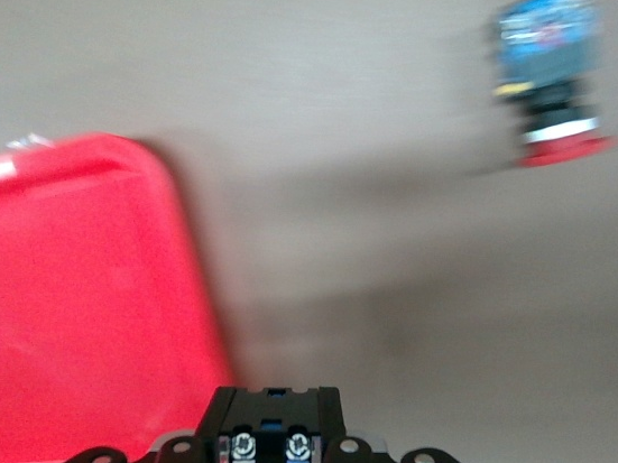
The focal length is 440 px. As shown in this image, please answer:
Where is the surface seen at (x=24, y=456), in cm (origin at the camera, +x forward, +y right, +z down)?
(34.6, -23.6, 18.6)

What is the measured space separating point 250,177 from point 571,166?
17.8 cm

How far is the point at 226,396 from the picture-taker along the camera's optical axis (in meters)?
0.148

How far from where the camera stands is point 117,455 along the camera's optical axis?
10.9 cm

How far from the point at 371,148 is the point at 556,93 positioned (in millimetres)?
94

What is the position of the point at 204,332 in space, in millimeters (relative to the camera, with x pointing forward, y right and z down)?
(282, -69, 66)

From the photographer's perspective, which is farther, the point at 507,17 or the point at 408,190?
the point at 408,190

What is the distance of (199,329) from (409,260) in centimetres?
14.2

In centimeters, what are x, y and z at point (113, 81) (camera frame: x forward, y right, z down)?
(25.6, -11.5, -8.8)

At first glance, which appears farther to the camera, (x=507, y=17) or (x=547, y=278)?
(x=547, y=278)

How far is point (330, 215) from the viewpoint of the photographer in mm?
262

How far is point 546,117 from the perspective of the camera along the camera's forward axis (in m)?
0.218

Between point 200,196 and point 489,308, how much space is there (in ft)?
0.624

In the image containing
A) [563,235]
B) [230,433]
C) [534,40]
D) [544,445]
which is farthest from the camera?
[544,445]

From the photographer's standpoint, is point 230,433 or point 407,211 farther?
point 407,211

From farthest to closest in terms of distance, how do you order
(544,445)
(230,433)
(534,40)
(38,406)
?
(38,406)
(544,445)
(534,40)
(230,433)

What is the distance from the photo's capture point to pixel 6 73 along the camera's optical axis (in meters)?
0.263

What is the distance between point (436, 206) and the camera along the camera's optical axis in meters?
0.253

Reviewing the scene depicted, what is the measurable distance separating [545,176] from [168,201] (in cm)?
21.7

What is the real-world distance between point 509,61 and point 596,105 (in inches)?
2.12

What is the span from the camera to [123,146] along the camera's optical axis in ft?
0.848

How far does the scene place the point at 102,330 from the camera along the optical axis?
0.986ft

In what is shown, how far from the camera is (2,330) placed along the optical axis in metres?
0.314
